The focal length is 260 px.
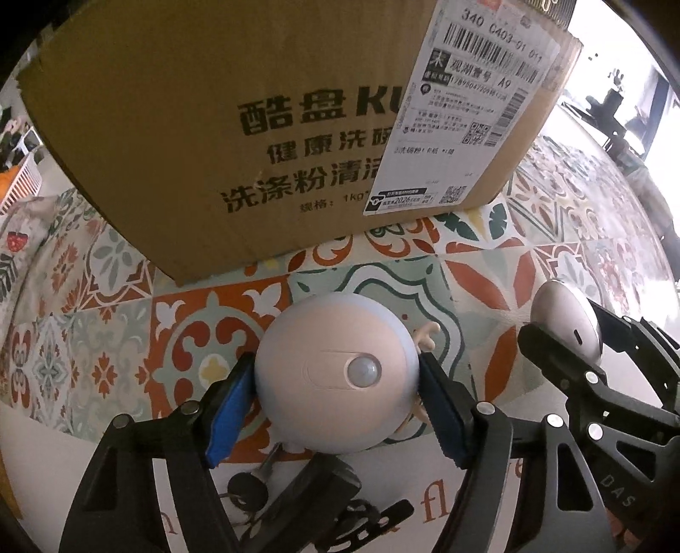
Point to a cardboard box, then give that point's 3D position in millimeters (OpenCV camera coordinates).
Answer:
(238, 127), at (-31, -52, 68)

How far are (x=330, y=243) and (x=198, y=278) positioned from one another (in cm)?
8.3

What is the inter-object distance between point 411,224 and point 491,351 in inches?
3.80

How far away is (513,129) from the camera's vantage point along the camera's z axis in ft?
0.315

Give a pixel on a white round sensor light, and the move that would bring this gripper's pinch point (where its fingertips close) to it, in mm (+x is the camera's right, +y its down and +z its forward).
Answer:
(335, 374), offset (0, -3, -37)

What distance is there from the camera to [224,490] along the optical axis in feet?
0.326

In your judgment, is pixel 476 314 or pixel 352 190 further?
pixel 476 314

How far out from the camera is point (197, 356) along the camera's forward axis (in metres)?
0.128

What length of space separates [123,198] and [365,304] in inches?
4.30

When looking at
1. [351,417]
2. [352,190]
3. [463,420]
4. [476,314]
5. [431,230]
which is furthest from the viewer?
[431,230]

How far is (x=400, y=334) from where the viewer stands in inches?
4.18

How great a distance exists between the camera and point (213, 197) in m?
0.091

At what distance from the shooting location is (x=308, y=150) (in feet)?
0.284

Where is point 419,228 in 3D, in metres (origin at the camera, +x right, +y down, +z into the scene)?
(0.055, -0.041, 0.165)

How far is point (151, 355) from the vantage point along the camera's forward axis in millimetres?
126

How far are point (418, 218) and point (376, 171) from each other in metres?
0.065

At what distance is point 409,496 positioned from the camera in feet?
0.334

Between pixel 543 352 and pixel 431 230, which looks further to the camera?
pixel 431 230

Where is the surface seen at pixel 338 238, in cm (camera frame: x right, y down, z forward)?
(0.1, -3.1, 15.8)
